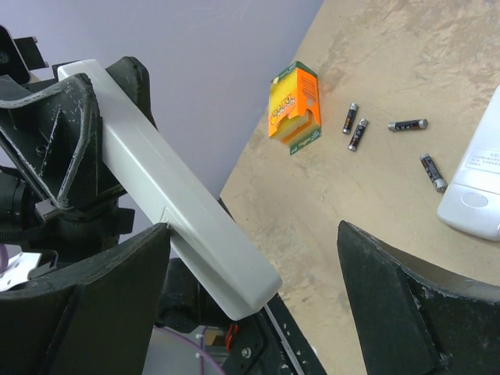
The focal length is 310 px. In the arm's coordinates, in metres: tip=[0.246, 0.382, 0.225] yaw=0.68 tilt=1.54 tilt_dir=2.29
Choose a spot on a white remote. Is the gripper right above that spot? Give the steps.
White remote: at (469, 207)
Where the gripper would land: (253, 229)
Error right in the image ≈ 0.044 m
Error up in the image ≈ 0.064 m
Image right, in the arm's axes = (cos(yaw), sin(yaw)) = (cos(0.68), sin(0.68)) = (0.778, 0.629)
Image up, in the arm's axes = (-sin(yaw), cos(yaw)) = (-0.629, 0.778)
Move = error right × image right + error up × image up = 0.044 × (0.778, 0.629) + 0.064 × (-0.629, 0.778) = (-0.006, 0.077) m
Goal = tip + move = (0.246, 0.382) + (-0.006, 0.077) = (0.240, 0.459) m
Distance to move = √((-0.006)² + 0.077²) = 0.077 m
Lined up (within 0.02 m)? 0.077 ≥ 0.02, so no
